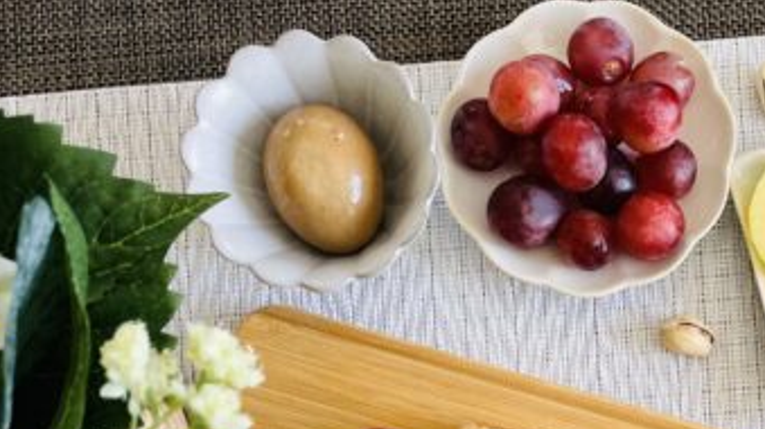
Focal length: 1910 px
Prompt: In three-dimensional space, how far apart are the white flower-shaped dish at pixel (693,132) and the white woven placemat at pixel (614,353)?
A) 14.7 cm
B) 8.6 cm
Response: B)

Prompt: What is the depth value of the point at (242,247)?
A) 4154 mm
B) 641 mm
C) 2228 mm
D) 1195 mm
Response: B)

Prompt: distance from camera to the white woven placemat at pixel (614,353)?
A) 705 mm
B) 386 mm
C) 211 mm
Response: A)

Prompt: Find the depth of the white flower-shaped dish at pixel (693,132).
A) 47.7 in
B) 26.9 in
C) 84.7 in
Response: B)

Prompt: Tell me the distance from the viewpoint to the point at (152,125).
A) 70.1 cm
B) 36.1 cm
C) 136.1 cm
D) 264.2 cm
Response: A)

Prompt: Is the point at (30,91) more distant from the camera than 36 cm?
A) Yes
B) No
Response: A)

